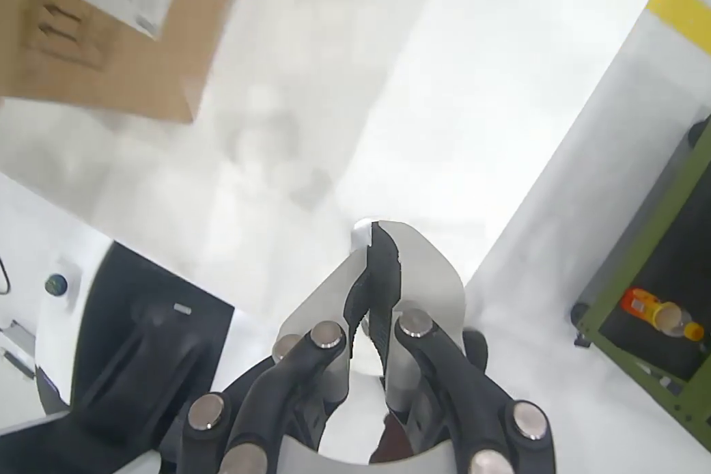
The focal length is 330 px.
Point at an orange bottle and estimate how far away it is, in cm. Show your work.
Location: (671, 319)
Edge pixels: (625, 292), (702, 337)
Span in the image = √((702 - 625)² + (337 - 292)²) = 89 px
Real span ≈ 17.8 cm
Distance from the camera = focal length × real span / span in the image = 330 × 17.8 / 89 = 66.0 cm
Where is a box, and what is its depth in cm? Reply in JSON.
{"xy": [42, 46], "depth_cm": 15.0}
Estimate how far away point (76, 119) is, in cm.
29.5
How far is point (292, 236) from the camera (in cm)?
31.2
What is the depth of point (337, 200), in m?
0.30
